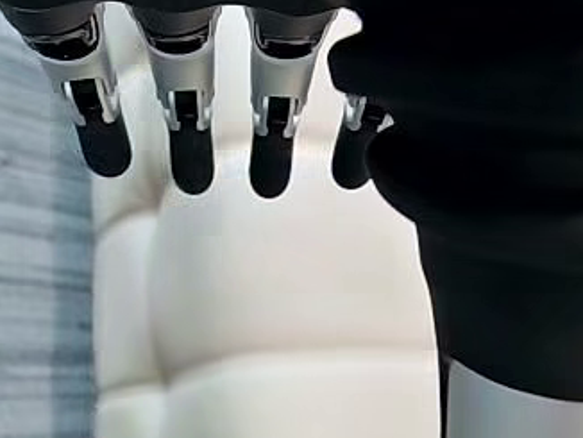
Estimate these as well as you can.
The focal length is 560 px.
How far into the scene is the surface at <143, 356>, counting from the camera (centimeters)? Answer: 49.6 cm.
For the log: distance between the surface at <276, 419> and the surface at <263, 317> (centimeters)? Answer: 7.6 cm.
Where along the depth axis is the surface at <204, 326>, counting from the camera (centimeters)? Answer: 43.7 cm.
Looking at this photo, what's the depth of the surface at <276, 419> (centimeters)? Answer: 38.9 cm.
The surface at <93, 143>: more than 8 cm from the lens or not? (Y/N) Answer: Y.
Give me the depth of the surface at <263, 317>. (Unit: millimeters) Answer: 418 mm.
